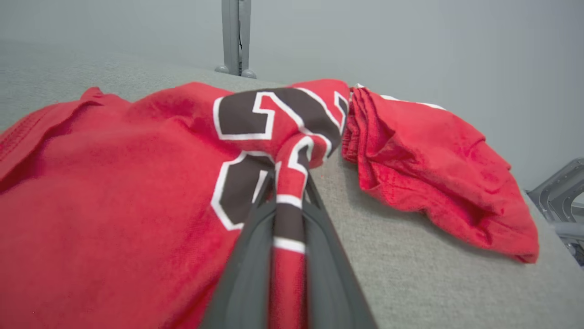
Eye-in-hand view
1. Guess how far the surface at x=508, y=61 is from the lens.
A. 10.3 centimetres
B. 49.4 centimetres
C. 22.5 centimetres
B
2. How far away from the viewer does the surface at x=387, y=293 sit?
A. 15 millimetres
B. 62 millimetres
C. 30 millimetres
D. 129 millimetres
D
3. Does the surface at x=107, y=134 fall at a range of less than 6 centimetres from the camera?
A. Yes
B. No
B
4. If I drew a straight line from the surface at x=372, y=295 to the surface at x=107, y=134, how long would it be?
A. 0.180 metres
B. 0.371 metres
A
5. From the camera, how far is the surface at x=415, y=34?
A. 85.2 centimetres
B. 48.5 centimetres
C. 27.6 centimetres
B
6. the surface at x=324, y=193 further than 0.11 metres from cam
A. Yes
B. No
A
